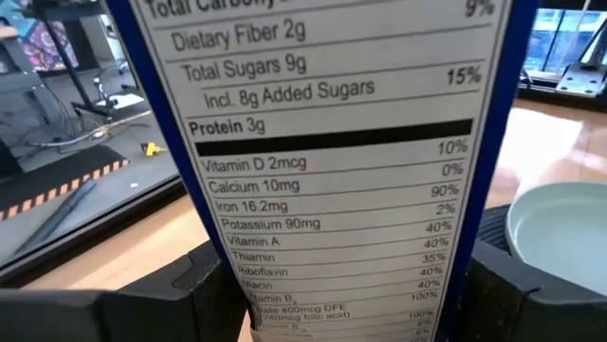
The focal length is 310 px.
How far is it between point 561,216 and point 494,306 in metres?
0.271

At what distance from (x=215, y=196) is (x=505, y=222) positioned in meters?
0.279

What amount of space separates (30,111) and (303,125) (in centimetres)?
323.5

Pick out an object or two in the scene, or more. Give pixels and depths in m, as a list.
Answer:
- narrow nutrition panel (331,275): 0.068 m

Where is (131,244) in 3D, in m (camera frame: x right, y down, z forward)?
(-0.164, 0.066, 0.285)

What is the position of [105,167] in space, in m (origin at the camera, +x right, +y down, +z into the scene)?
(-1.330, -0.043, 2.019)

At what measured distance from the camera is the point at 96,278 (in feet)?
0.841

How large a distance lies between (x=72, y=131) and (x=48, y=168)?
1.791 ft

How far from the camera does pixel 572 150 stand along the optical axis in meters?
0.354

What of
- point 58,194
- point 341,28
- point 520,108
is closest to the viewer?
point 341,28

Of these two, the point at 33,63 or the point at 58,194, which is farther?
the point at 33,63

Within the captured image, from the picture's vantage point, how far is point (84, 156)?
217.4cm

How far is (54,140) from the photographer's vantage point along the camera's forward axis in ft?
7.836

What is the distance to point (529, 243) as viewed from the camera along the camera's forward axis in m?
0.248

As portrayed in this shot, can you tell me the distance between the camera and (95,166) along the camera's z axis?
2.040 metres

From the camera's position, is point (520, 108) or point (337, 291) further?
point (520, 108)

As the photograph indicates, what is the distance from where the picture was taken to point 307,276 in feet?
0.224

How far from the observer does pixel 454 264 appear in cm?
6.5
